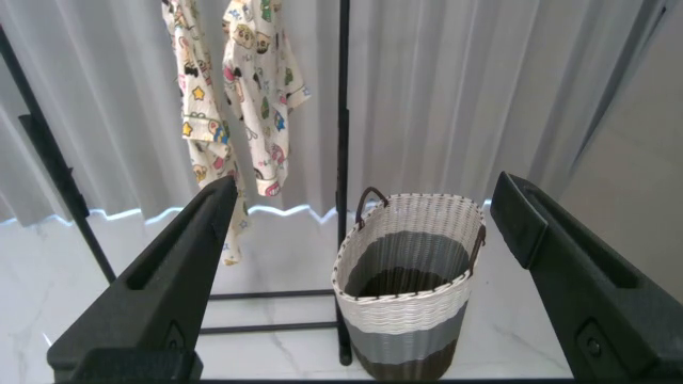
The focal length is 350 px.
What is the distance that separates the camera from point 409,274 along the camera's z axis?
1217mm

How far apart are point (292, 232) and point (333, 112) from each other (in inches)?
22.33

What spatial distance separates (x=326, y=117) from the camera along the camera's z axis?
1.446 m

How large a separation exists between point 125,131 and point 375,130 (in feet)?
3.475

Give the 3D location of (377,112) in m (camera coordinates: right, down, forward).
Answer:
(0.161, -0.337, 1.447)

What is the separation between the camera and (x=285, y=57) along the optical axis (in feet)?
2.589

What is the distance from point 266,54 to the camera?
717mm

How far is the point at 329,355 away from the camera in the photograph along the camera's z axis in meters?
1.084

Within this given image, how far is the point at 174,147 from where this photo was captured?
1.506 m

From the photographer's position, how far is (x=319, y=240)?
1.542 metres

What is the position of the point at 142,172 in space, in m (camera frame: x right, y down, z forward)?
(-0.890, -0.093, 1.547)

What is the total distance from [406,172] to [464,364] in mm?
857

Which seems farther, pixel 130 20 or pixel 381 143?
pixel 381 143

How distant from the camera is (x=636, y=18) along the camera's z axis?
50.10 inches

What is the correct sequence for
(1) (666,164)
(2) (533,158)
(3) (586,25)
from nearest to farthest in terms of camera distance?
(1) (666,164)
(3) (586,25)
(2) (533,158)

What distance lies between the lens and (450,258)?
1.151 meters

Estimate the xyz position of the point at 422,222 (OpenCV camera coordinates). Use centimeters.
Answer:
(27.1, 9.7, 112.2)

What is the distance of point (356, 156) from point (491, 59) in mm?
674

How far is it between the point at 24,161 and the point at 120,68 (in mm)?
627

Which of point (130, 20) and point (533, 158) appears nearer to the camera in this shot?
point (130, 20)

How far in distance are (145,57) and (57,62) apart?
31.4 cm

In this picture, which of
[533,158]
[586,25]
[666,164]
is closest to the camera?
[666,164]

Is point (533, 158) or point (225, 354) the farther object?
point (533, 158)
